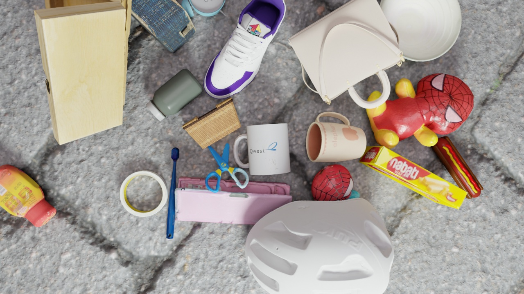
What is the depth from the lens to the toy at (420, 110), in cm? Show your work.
Opposite edges: (367, 114), (473, 99)
True span across the line of sight ≈ 22.1 cm
Span in the image = √((473 − 367)² + (114 − 99)²) = 107 px
Focal length ≈ 380 px
Distance = focal length × true span / span in the image = 380 × 22.1 / 107 = 78.5 cm
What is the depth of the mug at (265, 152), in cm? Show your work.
Opposite edges: (233, 149), (289, 149)
True span across the line of sight ≈ 11.4 cm
Span in the image = 289 − 233 = 56 px
Distance = focal length × true span / span in the image = 380 × 11.4 / 56 = 77.4 cm
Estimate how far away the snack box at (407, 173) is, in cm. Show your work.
Opposite edges: (365, 151), (462, 202)
True span across the line of sight ≈ 22.8 cm
Span in the image = √((462 − 365)² + (202 − 151)²) = 110 px
Distance = focal length × true span / span in the image = 380 × 22.8 / 110 = 78.8 cm
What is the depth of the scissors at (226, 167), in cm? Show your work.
Opposite edges: (211, 147), (212, 192)
True span across the line of sight ≈ 9.0 cm
Span in the image = √((212 − 211)² + (192 − 147)²) = 45 px
Distance = focal length × true span / span in the image = 380 × 9.0 / 45 = 76.0 cm
